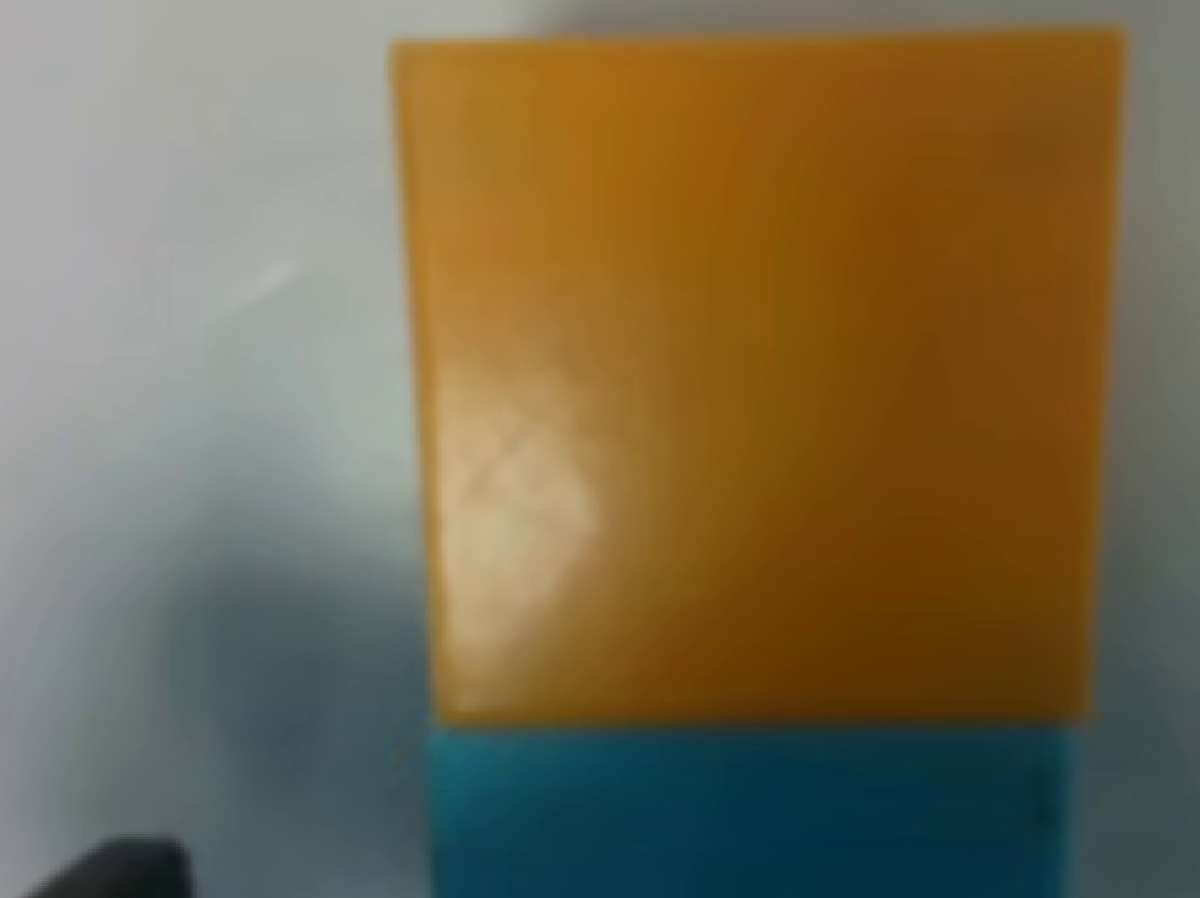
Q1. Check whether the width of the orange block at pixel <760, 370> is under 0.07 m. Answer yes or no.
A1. Yes

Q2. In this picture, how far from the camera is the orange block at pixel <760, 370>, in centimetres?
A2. The depth is 9.5 cm.

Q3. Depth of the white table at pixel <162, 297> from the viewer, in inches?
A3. Close to 5.1 in.

